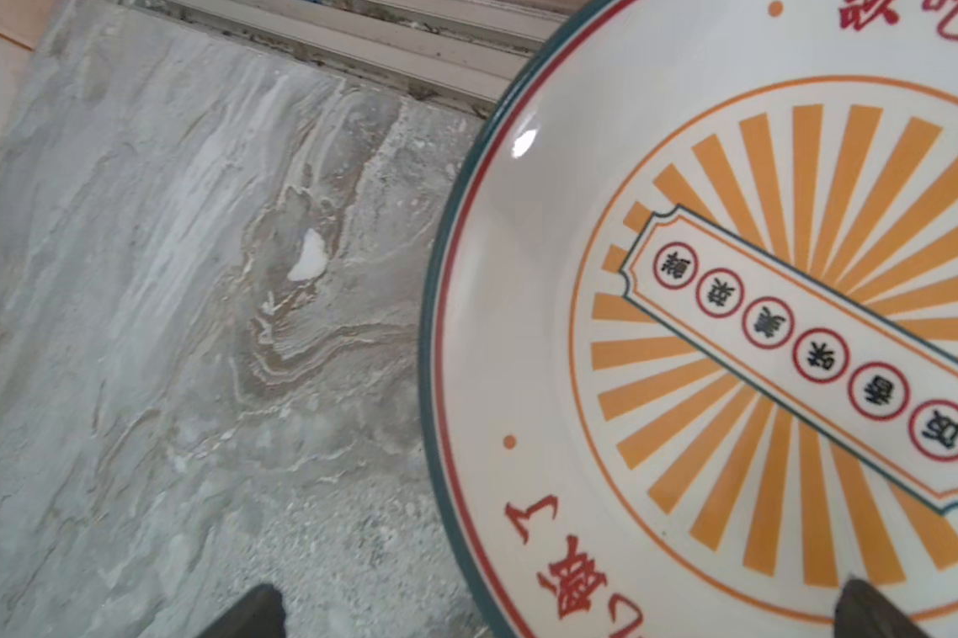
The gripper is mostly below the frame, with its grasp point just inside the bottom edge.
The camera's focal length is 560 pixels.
> Lateral shift needed to align the end effector with the lettered plate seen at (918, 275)? A rough figure will do.
Right: 86 mm
> Tell me whether the jaws would still fall short of the lettered plate once pushed 100 mm along their axis.
No
> vertical offset, wrist-cam image, gripper line to the lettered plate
A rough figure will do.
Up: 32 mm
